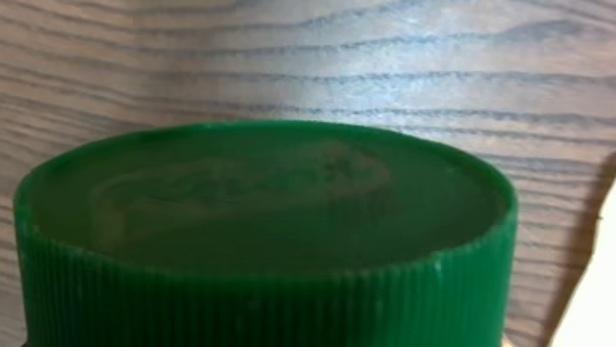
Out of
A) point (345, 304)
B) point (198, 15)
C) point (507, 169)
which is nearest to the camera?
point (345, 304)

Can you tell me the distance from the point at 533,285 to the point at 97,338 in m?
0.207

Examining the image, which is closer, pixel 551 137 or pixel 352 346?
pixel 352 346

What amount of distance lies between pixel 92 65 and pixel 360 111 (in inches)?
4.17

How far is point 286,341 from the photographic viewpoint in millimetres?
52

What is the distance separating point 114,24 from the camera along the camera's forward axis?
0.193 meters

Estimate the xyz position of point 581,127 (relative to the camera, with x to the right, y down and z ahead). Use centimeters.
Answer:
(10.6, -1.8, 22.0)

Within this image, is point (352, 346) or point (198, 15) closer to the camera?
point (352, 346)

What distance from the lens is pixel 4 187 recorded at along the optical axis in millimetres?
195

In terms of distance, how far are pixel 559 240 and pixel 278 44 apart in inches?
5.44

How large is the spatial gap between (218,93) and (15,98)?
80 mm

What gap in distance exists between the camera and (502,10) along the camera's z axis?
0.210 metres

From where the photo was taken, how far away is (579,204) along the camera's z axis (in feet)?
0.735

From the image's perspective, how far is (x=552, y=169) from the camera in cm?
22.1

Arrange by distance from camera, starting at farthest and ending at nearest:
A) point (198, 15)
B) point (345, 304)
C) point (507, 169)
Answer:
point (507, 169) > point (198, 15) > point (345, 304)

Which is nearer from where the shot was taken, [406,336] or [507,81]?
[406,336]

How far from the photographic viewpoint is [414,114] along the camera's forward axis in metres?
0.211

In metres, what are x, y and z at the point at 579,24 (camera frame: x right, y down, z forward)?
(0.102, -0.057, 0.214)

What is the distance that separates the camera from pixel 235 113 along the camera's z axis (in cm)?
20.3

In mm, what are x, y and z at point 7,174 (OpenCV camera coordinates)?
(-121, 0, 195)

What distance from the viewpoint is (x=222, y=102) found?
20.2 cm

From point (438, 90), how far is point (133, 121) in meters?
0.119
